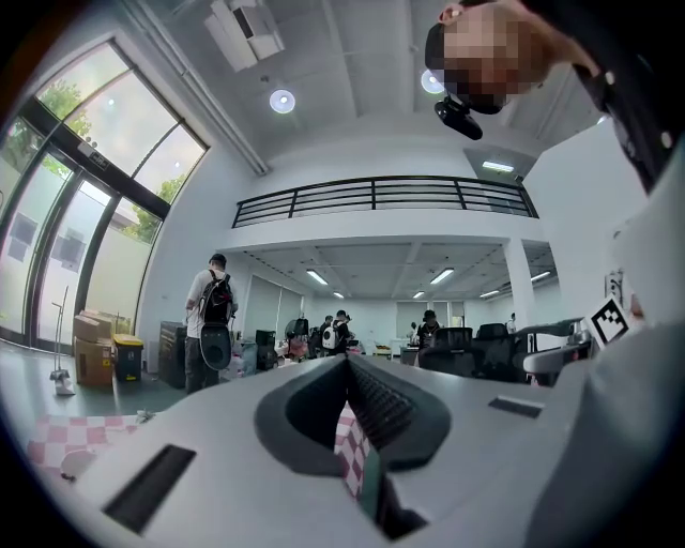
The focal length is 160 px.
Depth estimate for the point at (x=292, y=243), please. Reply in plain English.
2.55 m or so.
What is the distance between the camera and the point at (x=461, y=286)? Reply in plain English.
Its depth is about 4.85 m.
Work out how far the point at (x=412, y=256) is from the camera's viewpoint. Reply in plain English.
Close to 2.92 m.
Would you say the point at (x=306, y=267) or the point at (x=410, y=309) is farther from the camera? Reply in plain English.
The point at (x=410, y=309) is deeper.
